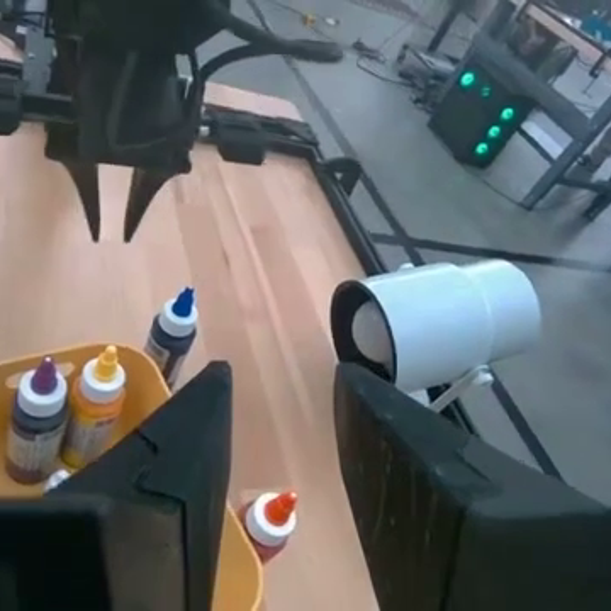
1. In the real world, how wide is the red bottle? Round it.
3 cm
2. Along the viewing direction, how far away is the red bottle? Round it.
33 cm
